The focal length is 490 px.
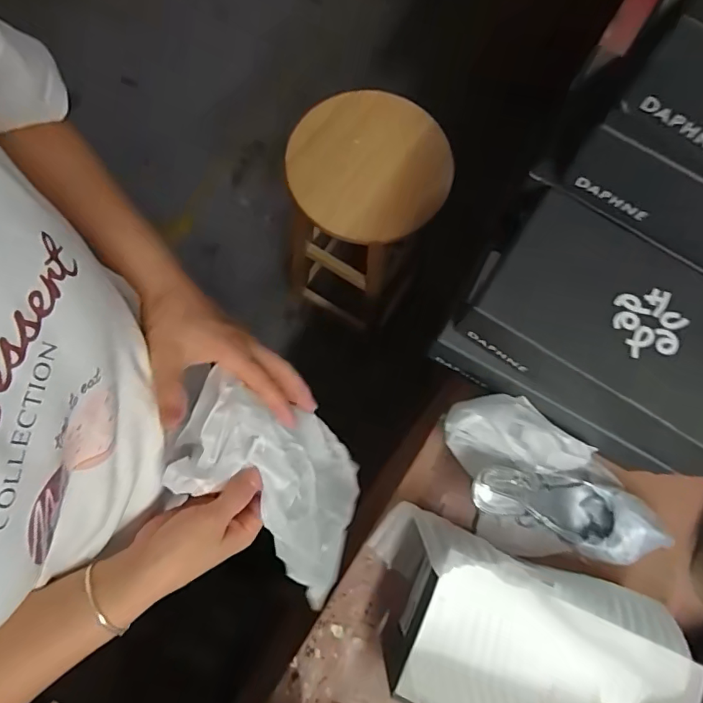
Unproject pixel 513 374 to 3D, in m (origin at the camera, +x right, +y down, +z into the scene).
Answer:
(0.182, 0.025, 0.552)

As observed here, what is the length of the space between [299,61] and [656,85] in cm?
171.3

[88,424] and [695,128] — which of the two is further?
[695,128]

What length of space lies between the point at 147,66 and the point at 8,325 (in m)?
2.038

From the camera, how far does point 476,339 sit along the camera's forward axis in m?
0.543

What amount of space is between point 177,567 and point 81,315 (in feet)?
0.684

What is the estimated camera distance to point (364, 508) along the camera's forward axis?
960 mm

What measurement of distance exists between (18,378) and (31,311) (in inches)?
1.32

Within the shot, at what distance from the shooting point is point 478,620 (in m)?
0.576

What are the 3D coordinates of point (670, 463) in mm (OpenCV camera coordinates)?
(339, 119, 523)

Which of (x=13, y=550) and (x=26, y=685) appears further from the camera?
(x=26, y=685)

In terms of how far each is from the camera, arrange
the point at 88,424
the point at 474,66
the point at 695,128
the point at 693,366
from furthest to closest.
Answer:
the point at 474,66 → the point at 693,366 → the point at 695,128 → the point at 88,424

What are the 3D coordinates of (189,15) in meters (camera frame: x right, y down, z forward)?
(-0.578, -1.199, 1.755)

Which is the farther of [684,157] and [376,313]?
[376,313]

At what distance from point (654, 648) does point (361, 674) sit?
12.24 inches

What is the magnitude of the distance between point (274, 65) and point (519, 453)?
1.795 m

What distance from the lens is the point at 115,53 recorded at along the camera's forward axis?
72.12 inches

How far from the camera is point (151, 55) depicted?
1.862m

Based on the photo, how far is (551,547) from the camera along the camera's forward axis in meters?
0.590

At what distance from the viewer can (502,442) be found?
1.855 feet

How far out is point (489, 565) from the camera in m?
0.496

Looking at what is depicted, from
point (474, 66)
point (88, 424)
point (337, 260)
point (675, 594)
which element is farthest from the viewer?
point (474, 66)

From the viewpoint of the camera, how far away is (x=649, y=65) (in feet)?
1.246
